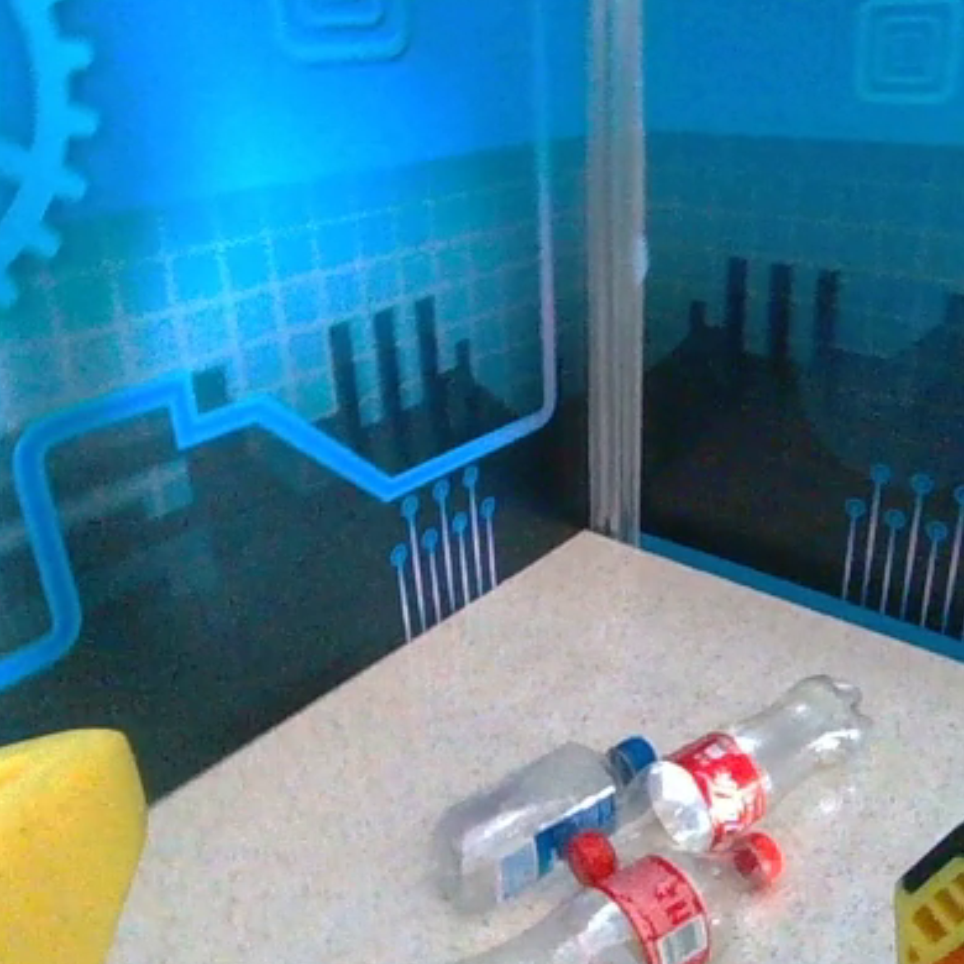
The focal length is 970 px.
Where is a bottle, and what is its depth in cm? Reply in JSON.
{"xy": [500, 839], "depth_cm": 57.2}
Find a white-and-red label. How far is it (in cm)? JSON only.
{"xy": [656, 893], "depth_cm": 52.2}
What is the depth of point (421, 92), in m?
0.717
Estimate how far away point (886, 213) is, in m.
0.756
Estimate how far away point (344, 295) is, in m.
0.706
